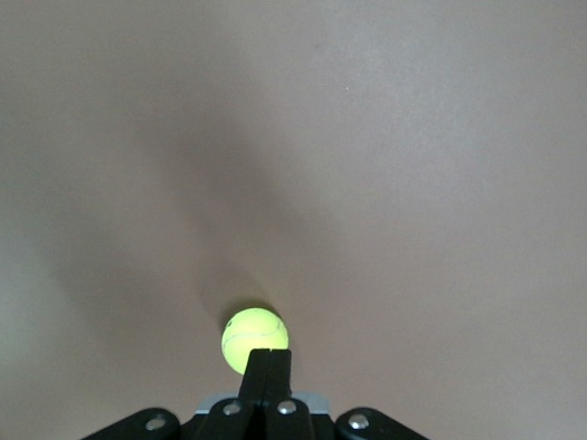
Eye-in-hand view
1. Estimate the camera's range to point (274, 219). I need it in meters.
Estimated at 0.434m.
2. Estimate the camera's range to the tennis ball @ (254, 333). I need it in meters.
Estimated at 0.412m.
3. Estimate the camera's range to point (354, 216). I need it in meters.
Estimated at 0.427m.
